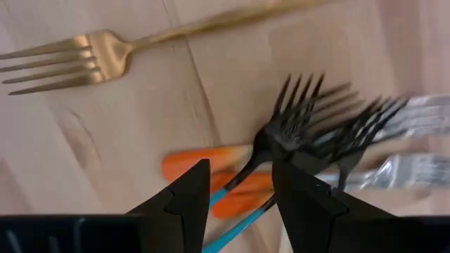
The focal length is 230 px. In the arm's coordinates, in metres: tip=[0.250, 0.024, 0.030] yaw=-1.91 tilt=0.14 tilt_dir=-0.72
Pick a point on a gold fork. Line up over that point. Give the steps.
Gold fork: pixel (97, 52)
Going straight down, the gripper lands at: (236, 141)
Error right in the image ≈ -0.081 m
Error up in the image ≈ 0.055 m
Image right, in the arm's axes = (cos(yaw), sin(yaw)) = (cos(-1.91), sin(-1.91)) = (-0.333, -0.943)
Image up, in the arm's axes = (-sin(yaw), cos(yaw)) = (0.943, -0.333)
Move = error right × image right + error up × image up = -0.081 × (-0.333, -0.943) + 0.055 × (0.943, -0.333) = (0.079, 0.058) m
New position = tip + move = (0.250, 0.024) + (0.079, 0.058) = (0.329, 0.082) m
Distance to move = √(0.079² + 0.058²) = 0.098 m
Lined up before the move (within 0.02 m)? 0.098 ≥ 0.02, so no
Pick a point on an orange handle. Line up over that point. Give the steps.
Orange handle: pixel (226, 157)
Going straight down, the gripper lands at: (236, 141)
Error right in the image ≈ -0.007 m
Error up in the image ≈ -0.010 m
Image right, in the arm's axes = (cos(yaw), sin(yaw)) = (cos(-1.91), sin(-1.91)) = (-0.333, -0.943)
Image up, in the arm's axes = (-sin(yaw), cos(yaw)) = (0.943, -0.333)
Move = error right × image right + error up × image up = -0.007 × (-0.333, -0.943) + (-0.010) × (0.943, -0.333) = (-0.007, 0.010) m
New position = tip + move = (0.250, 0.024) + (-0.007, 0.010) = (0.243, 0.034) m
Distance to move = √((-0.007)² + 0.010²) = 0.012 m
Lined up before the move (within 0.02 m)? 0.012 < 0.02, so yes
